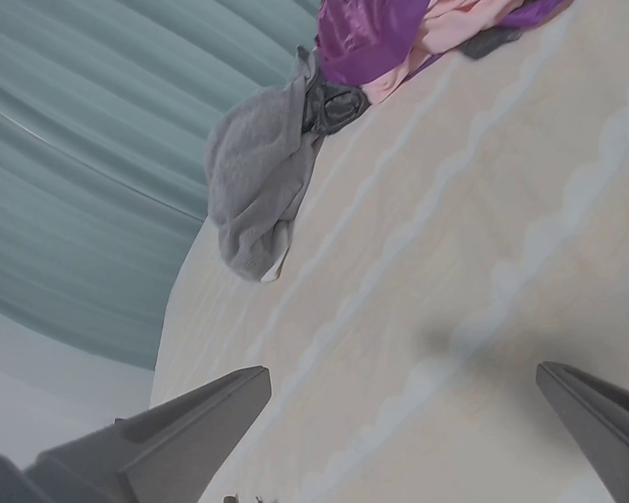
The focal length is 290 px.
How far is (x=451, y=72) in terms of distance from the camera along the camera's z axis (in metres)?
0.187

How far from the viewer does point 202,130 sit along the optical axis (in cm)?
137.1

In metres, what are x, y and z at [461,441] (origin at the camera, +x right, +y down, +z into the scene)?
(0.054, 0.078, 0.098)

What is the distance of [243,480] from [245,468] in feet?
0.043

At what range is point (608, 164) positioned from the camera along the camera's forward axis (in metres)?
0.075

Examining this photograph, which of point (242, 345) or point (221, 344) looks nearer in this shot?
point (242, 345)

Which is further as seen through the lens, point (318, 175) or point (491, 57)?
point (318, 175)

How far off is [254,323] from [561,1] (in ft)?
1.275

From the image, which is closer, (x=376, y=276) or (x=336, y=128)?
(x=376, y=276)

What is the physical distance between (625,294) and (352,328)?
0.147 metres

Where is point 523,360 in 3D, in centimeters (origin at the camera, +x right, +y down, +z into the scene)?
(7.4, 4.3, 8.8)

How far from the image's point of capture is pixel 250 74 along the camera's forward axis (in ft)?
4.103

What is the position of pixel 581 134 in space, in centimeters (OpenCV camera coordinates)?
(11.4, -5.1, 8.7)

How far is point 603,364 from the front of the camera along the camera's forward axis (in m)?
0.062

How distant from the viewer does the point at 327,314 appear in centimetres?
21.2

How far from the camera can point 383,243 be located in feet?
0.609

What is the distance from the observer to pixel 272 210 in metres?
0.335

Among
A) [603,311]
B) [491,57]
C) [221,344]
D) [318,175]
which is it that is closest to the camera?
[603,311]

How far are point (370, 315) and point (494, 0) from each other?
23.5 centimetres

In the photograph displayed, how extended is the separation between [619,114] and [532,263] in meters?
0.079

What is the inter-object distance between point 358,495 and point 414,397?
0.067 metres

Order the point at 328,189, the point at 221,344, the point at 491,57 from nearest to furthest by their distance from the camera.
1. the point at 491,57
2. the point at 328,189
3. the point at 221,344

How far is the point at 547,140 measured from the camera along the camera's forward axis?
4.05 inches
